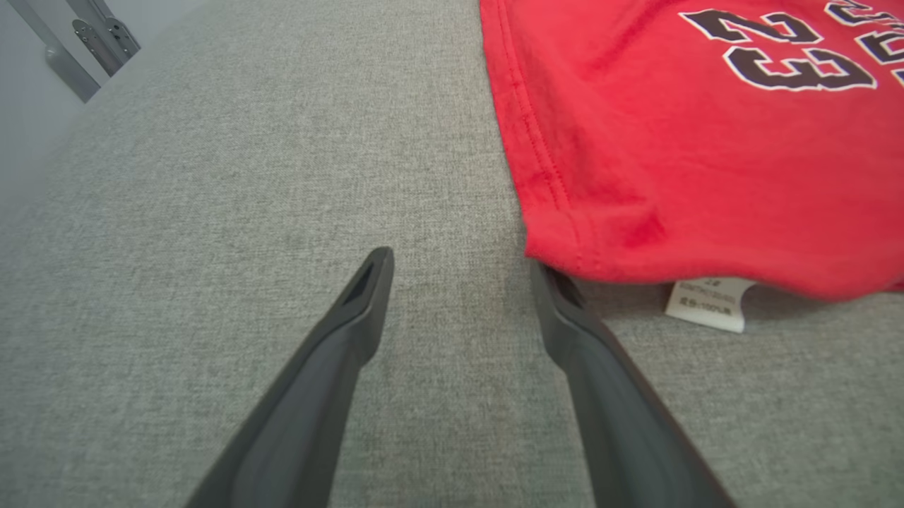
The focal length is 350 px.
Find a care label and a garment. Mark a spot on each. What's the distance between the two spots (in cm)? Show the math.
Care label: pixel (704, 302), depth ~ 11.3 cm
Garment: pixel (701, 113), depth ~ 15.3 cm
Difference across the image ~ 8.4 cm
Depth difference = 15.3 - 11.3 = 4.0 cm
Straight-line distance = sqrt(difference across the image**2 + depth difference**2) = sqrt(8.4**2 + 4.0**2) = 9.3 cm
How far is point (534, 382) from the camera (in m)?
0.105
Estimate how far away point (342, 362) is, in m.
0.072
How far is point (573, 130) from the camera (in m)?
0.139
